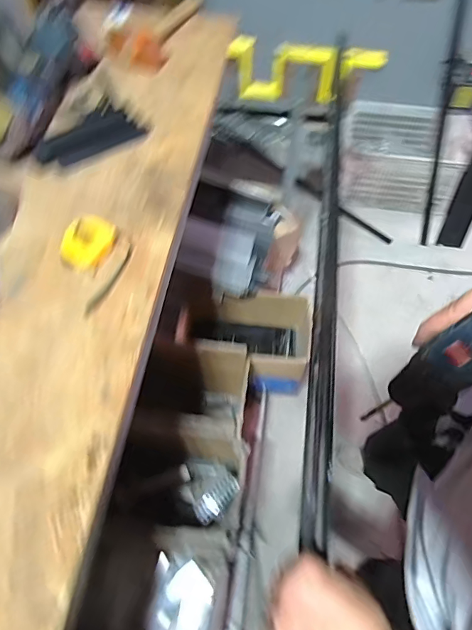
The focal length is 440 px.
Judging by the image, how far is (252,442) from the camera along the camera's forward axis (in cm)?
128.0

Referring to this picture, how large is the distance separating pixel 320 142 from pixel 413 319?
1050 mm

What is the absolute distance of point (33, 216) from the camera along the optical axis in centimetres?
66.2

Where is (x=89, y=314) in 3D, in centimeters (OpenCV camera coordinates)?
(-19.5, 0.0, 58.3)

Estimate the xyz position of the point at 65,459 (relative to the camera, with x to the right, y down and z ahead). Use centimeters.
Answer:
(-19.0, 16.1, 48.4)

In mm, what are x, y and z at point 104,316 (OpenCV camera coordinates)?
(-176, 2, 582)

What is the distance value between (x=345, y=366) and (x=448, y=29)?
133.7 cm

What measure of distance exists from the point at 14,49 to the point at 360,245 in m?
1.355

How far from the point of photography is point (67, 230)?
24.61 inches

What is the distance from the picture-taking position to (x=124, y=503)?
1020 mm

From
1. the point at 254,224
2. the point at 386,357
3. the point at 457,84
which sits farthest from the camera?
the point at 457,84

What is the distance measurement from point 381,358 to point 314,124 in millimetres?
1259

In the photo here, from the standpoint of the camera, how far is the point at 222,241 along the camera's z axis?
118.2 cm

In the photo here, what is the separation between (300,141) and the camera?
2164 millimetres

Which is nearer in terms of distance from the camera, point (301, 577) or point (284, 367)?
point (301, 577)

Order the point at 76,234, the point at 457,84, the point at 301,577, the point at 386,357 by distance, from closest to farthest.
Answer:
1. the point at 301,577
2. the point at 76,234
3. the point at 386,357
4. the point at 457,84

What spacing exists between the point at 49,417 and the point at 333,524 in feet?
3.341

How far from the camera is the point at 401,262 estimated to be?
70.12 inches

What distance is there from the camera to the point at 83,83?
0.858m

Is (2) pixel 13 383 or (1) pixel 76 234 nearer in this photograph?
(2) pixel 13 383

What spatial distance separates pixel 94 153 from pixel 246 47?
448 millimetres

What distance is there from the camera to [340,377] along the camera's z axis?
1.486 m
